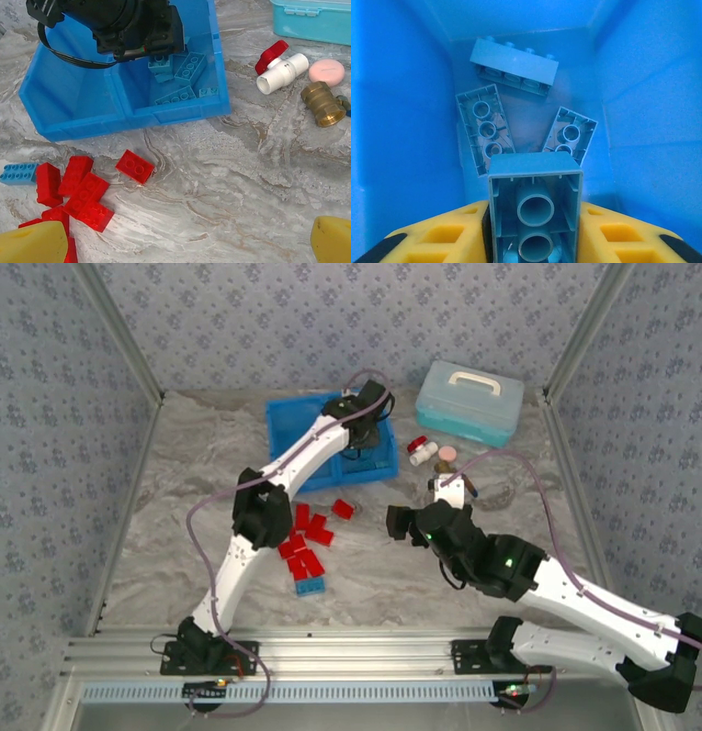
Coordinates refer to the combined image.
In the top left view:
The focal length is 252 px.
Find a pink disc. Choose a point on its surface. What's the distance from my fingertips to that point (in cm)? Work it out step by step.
Where the fingertips would meet: pixel (188, 231), depth ≈ 9.3 cm
Pink disc: pixel (326, 71), depth ≈ 37.3 cm
Ahead = object depth − fingertip depth = 37.3 − 9.3 = 28.0 cm
Right of the fingertips ≈ 21.0 cm
Down from the fingertips ≈ -13.2 cm
Total distance = √(ahead² + right² + down²) = √(28.0² + 21.0² + (-13.2)²) = 37.4 cm
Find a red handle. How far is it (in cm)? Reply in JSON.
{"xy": [262, 63], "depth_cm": 40.2}
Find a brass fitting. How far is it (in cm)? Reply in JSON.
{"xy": [319, 103], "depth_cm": 33.6}
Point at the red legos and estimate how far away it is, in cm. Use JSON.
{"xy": [82, 190], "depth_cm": 36.5}
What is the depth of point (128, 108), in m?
0.362
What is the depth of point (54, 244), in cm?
8.6
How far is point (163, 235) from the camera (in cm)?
32.6
